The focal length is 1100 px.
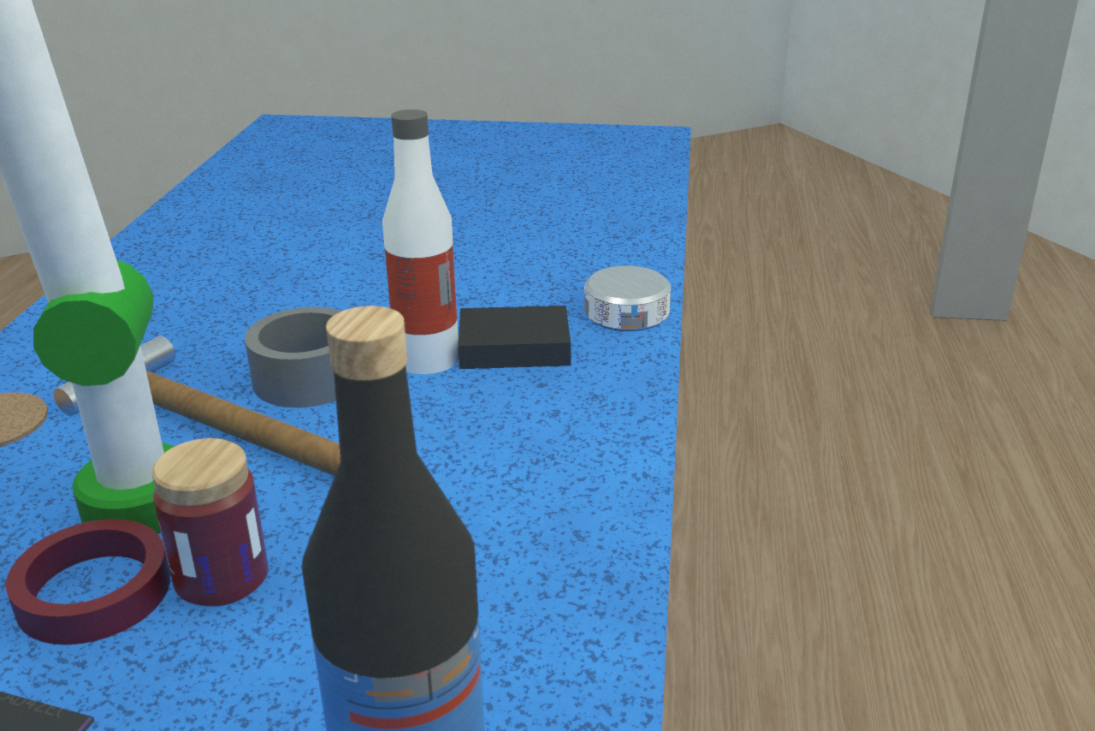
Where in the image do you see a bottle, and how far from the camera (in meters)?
(420, 251), 0.938 meters

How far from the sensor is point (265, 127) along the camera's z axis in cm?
164.8

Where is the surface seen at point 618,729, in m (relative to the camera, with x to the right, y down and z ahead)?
(0.041, 0.211, 0.635)

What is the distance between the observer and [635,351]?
103.0cm

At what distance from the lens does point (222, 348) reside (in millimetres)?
1042

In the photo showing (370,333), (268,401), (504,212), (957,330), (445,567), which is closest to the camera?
(370,333)

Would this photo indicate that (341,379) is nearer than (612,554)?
Yes

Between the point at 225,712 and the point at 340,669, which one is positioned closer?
the point at 340,669

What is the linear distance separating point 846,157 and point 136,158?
2277 mm

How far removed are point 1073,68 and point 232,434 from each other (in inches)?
107.79

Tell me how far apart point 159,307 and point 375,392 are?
0.77 metres

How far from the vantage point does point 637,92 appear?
3.75 metres

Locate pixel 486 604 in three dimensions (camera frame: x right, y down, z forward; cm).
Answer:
(-4.1, 15.9, 72.8)

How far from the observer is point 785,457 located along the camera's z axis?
2172 mm

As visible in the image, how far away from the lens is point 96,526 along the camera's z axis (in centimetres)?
76.6

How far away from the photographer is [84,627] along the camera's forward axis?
694mm

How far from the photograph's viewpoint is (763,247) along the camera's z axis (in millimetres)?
3076

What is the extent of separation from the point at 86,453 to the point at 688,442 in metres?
1.49
